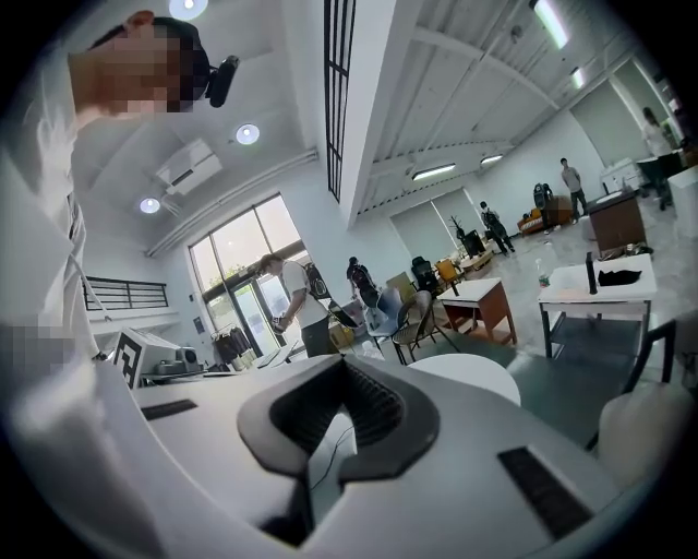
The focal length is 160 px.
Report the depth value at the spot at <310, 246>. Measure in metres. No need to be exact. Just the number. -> 4.3
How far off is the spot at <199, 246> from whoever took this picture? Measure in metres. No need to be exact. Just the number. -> 4.3
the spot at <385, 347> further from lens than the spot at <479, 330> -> yes
